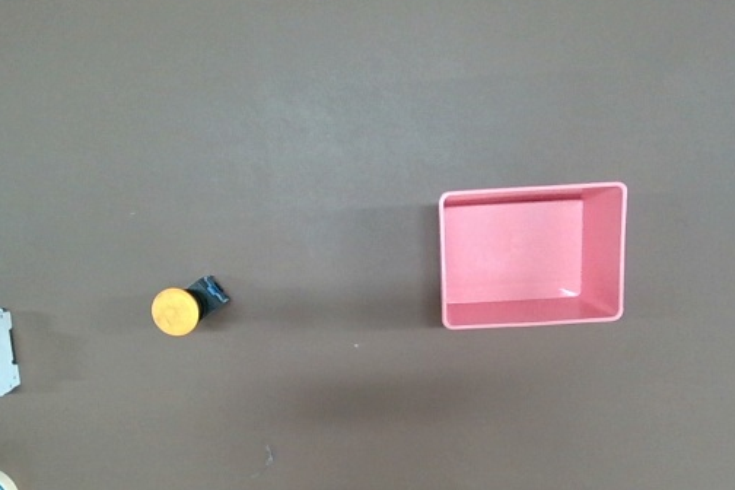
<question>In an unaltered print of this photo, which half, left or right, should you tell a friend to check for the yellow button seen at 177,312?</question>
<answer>left</answer>
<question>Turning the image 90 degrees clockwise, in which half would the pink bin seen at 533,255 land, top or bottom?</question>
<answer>bottom</answer>
